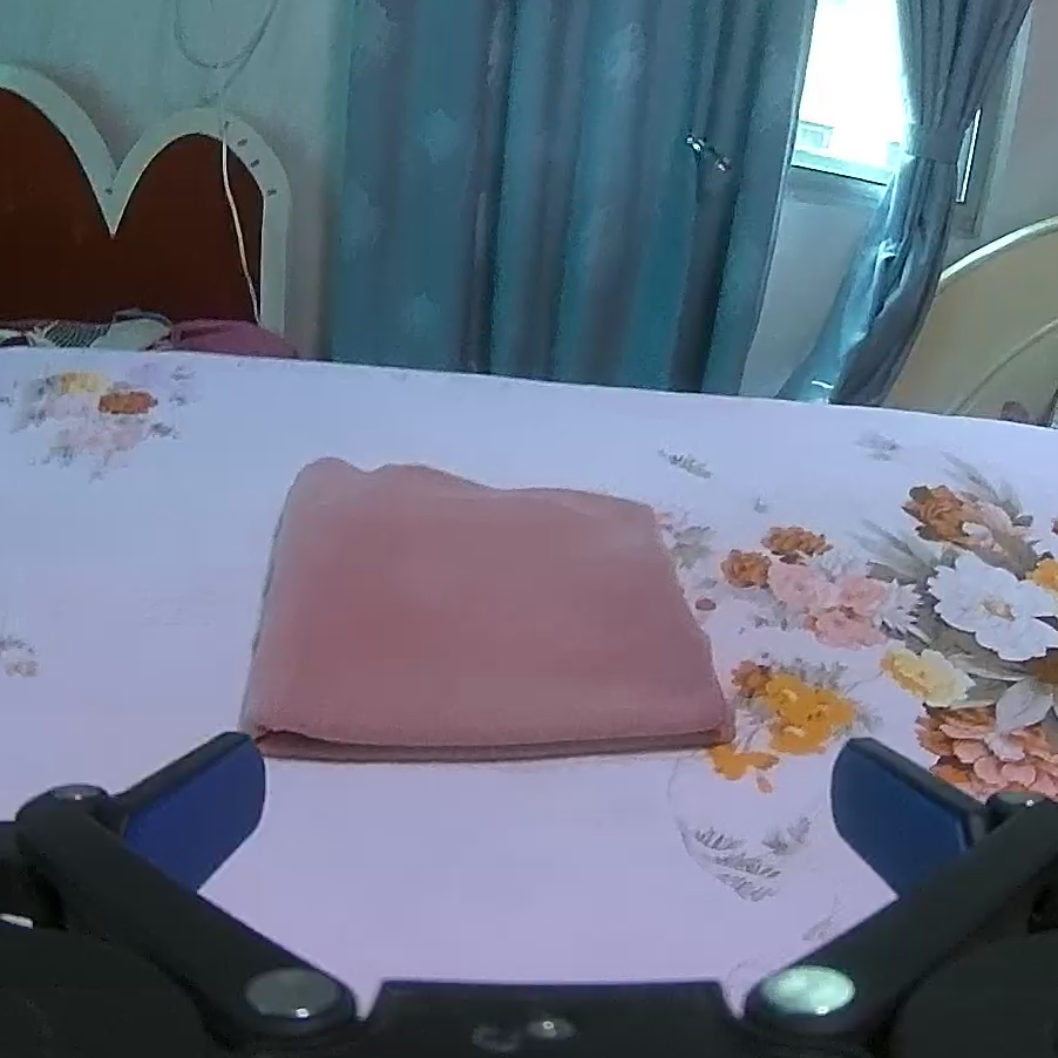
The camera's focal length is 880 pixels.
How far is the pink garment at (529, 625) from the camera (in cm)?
44.8
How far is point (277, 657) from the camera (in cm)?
39.2
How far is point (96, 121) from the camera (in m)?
1.523
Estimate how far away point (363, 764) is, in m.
0.354
